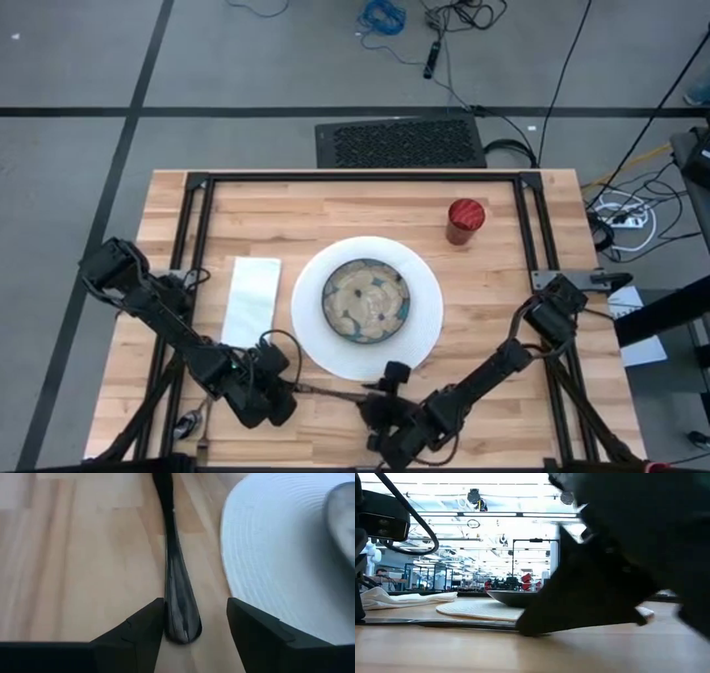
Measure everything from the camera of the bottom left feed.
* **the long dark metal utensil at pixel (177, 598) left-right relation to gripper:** Left.
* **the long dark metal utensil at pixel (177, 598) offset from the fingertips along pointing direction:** 7 mm.
